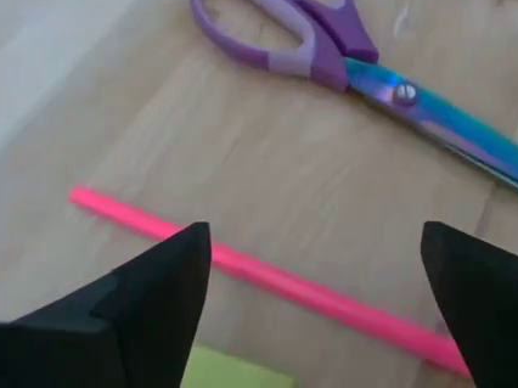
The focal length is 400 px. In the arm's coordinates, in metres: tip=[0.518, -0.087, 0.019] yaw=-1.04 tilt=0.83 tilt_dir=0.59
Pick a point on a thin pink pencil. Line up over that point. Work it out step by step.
Thin pink pencil: at (370, 320)
Where the gripper would land: (318, 262)
Gap right in the image ≈ 0.014 m
Gap up in the image ≈ -0.019 m
Image right, in the arm's axes = (cos(yaw), sin(yaw)) = (cos(-1.04), sin(-1.04)) = (0.506, -0.862)
Image up, in the arm's axes = (-sin(yaw), cos(yaw)) = (0.862, 0.506)
Move = gap right · image right + gap up · image up = 0.014 · (0.506, -0.862) + (-0.019) · (0.862, 0.506) = (-0.009, -0.022) m
Target = tip + move = (0.518, -0.087) + (-0.009, -0.022) = (0.509, -0.109) m
Length of the move = √((-0.009)² + (-0.022)²) = 0.024 m
Lined up to begin with (within 0.02 m)? 0.024 ≥ 0.02, so no
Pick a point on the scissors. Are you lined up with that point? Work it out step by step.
Scissors: at (334, 57)
Where the gripper would land: (318, 262)
Gap right in the image ≈ 0.010 m
Gap up in the image ≈ 0.078 m
Image right, in the arm's axes = (cos(yaw), sin(yaw)) = (cos(-1.04), sin(-1.04)) = (0.506, -0.862)
Image up, in the arm's axes = (-sin(yaw), cos(yaw)) = (0.862, 0.506)
Move = gap right · image right + gap up · image up = 0.010 · (0.506, -0.862) + 0.078 · (0.862, 0.506) = (0.072, 0.031) m
Target = tip + move = (0.518, -0.087) + (0.072, 0.031) = (0.590, -0.056) m
Length of the move = √(0.072² + 0.031²) = 0.078 m
Lined up (within 0.02 m)? 0.078 ≥ 0.02, so no
